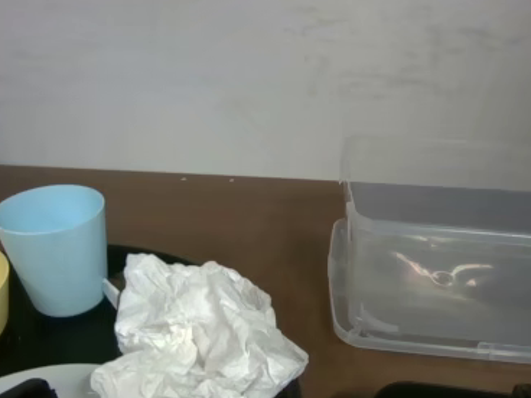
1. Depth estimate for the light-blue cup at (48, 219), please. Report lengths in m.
0.373 m
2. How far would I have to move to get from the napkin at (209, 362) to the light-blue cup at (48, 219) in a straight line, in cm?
19.7 cm
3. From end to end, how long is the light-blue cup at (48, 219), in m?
0.102 m
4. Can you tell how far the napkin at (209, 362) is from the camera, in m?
0.270 m
